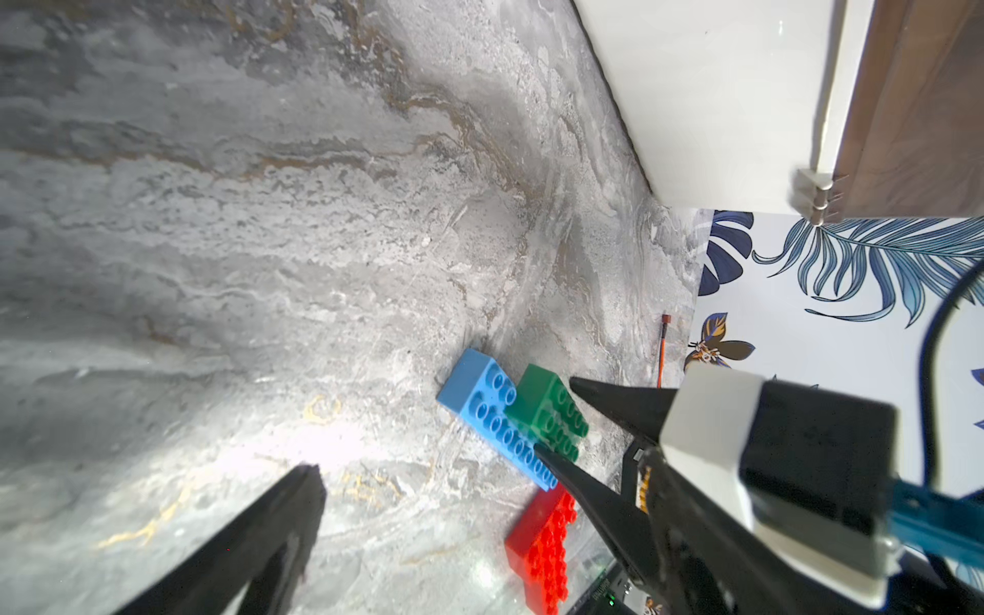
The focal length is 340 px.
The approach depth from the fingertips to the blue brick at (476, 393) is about 0.074 meters.
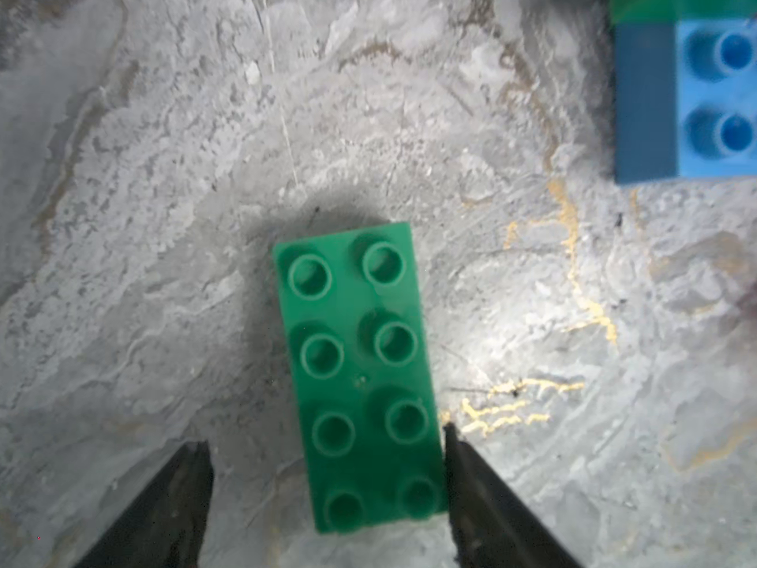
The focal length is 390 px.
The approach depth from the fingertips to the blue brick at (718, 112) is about 0.028 meters.
